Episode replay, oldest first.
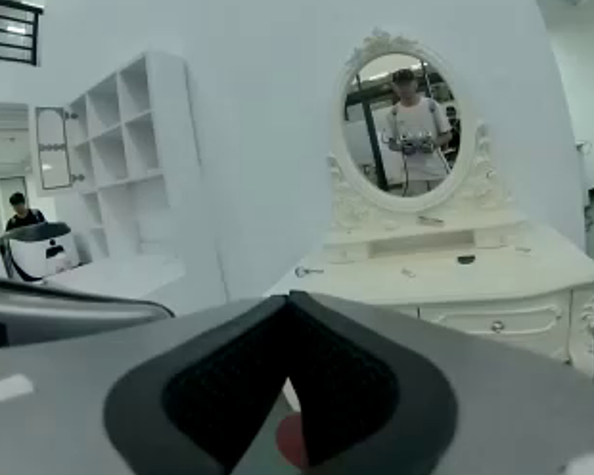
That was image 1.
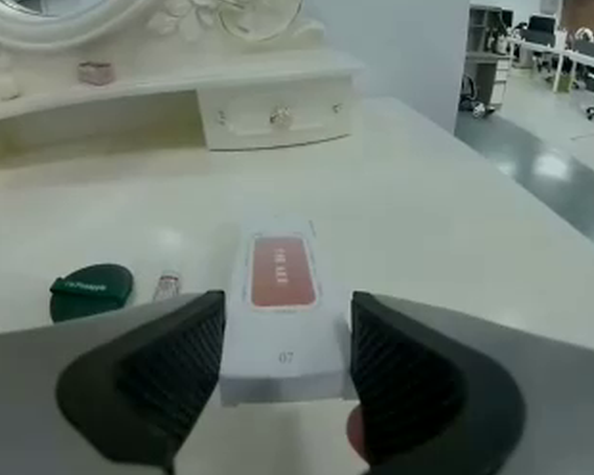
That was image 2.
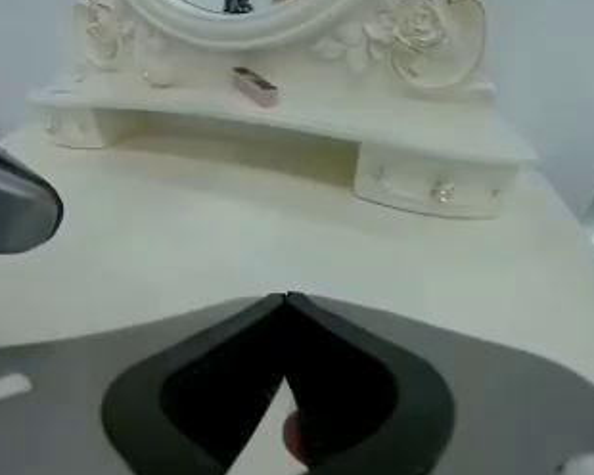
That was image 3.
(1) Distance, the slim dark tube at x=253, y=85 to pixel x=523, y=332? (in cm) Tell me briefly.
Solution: Close to 36 centimeters.
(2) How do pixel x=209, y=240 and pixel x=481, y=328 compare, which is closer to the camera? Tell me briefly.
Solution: Pixel x=481, y=328.
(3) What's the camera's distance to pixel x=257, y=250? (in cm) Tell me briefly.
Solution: 27 centimeters, roughly.
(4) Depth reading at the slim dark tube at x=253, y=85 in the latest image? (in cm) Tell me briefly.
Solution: About 30 centimeters from the camera.
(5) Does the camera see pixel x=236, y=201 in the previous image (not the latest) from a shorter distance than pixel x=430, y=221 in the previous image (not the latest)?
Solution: no
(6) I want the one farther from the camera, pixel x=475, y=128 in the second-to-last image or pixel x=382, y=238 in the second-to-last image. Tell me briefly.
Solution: Pixel x=475, y=128 in the second-to-last image is further away.
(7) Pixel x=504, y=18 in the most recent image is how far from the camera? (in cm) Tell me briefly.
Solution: The camera is 23 centimeters from pixel x=504, y=18 in the most recent image.
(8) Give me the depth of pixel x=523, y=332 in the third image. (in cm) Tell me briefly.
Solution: The camera is 20 centimeters from pixel x=523, y=332 in the third image.
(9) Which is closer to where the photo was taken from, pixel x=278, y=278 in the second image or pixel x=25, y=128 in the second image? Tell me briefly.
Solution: Pixel x=278, y=278 in the second image sits closer.
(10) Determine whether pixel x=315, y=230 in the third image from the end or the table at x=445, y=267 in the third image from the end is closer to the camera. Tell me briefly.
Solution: It's the table at x=445, y=267 in the third image from the end.
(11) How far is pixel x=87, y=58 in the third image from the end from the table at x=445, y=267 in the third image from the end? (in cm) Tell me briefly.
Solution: I get 279 centimeters.
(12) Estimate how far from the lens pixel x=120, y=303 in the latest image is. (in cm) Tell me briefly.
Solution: Its depth is about 22 centimeters.
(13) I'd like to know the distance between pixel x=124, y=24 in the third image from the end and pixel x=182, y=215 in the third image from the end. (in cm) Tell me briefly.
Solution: Close to 150 centimeters.
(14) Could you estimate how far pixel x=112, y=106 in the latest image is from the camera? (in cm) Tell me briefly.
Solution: The depth is 31 centimeters.
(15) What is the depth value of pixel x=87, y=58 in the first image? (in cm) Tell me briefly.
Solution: About 173 centimeters.
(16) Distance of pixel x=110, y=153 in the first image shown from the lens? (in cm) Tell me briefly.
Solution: Roughly 158 centimeters.
